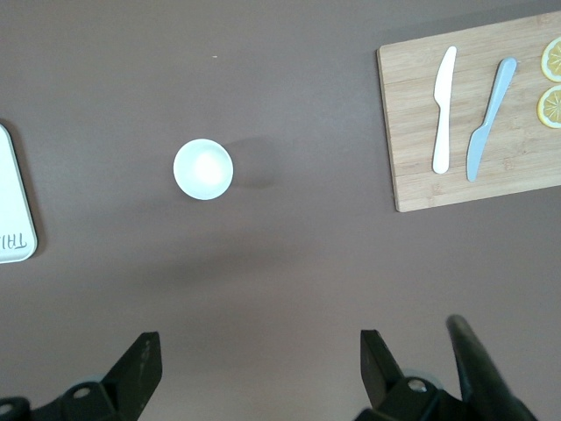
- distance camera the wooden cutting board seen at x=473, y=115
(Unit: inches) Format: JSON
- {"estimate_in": 18.9}
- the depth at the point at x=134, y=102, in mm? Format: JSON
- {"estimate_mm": 496}
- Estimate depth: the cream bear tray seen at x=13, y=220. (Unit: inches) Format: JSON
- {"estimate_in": 20.7}
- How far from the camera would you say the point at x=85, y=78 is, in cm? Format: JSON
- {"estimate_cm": 49.0}
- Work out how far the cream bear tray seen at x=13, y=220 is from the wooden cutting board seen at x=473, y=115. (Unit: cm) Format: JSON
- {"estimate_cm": 71.2}
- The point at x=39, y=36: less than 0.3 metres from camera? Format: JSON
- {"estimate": false}
